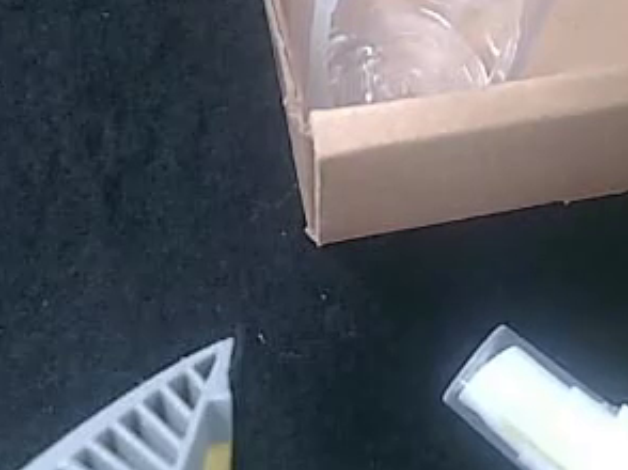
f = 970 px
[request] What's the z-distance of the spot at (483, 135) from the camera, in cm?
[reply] around 14.8cm
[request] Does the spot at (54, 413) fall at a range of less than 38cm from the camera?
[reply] yes
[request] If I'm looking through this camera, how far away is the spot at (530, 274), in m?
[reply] around 0.191m
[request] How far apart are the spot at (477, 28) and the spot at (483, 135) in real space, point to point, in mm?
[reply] around 67mm
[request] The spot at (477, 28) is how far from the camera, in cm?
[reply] around 20.7cm
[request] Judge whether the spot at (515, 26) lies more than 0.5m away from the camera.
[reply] no
